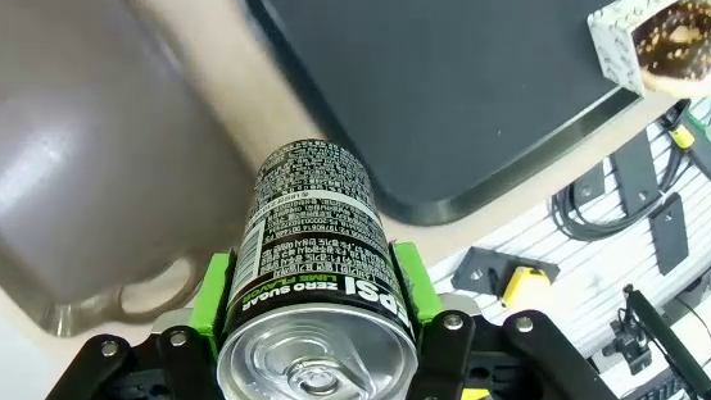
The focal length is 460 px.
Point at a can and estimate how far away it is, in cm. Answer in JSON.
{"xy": [320, 340], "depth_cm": 9.7}
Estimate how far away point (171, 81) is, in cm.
30.7
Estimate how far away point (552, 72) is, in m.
0.316
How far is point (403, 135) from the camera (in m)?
0.331
